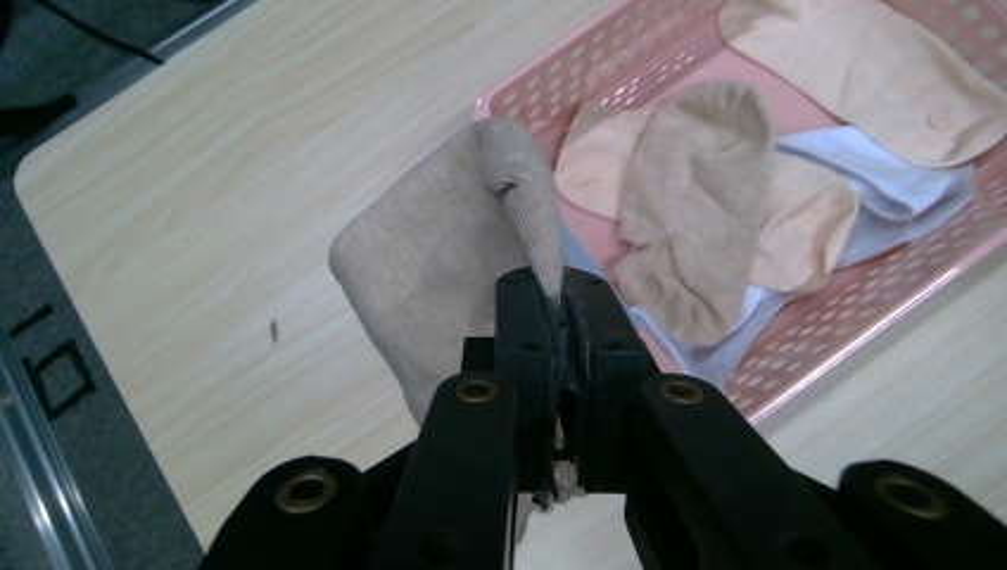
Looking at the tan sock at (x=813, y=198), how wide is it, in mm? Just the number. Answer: 46
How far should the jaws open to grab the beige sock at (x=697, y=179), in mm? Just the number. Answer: 81
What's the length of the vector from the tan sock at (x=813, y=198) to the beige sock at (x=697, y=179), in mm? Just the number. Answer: 68
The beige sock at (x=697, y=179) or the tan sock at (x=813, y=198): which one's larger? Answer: beige sock
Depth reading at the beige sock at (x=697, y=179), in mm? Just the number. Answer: 319
